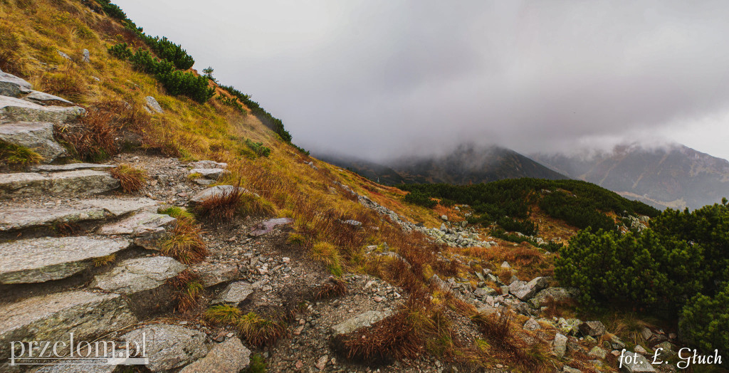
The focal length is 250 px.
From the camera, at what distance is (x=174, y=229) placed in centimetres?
435

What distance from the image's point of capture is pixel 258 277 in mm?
4273

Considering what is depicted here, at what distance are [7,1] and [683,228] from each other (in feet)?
80.2

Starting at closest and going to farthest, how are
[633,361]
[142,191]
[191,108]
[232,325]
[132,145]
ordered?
[232,325] → [633,361] → [142,191] → [132,145] → [191,108]

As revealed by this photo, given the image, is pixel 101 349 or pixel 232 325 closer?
pixel 101 349

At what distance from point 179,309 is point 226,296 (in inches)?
22.4

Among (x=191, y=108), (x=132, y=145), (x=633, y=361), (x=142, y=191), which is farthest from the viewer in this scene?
(x=191, y=108)

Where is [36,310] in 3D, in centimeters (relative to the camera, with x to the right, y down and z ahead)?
(-336, 127, 252)

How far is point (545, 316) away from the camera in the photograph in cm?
621

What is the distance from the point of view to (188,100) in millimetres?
14320

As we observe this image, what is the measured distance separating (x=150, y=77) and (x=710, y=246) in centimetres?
2146

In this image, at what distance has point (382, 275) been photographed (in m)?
5.23

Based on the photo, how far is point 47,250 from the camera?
313 cm

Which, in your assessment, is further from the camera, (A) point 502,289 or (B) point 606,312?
(A) point 502,289

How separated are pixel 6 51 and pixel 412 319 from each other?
42.8ft

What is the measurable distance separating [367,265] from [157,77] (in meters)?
15.8

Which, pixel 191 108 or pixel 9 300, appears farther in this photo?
pixel 191 108

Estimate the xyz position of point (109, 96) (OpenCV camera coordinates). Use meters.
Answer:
(-8.40, -2.96, 8.09)

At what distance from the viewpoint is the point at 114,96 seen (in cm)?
843

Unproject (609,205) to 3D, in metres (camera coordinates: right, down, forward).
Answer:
(19.01, 1.47, 19.12)

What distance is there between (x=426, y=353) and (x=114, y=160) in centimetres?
833

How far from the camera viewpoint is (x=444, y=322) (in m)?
4.05

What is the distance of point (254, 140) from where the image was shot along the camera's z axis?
15.6 metres
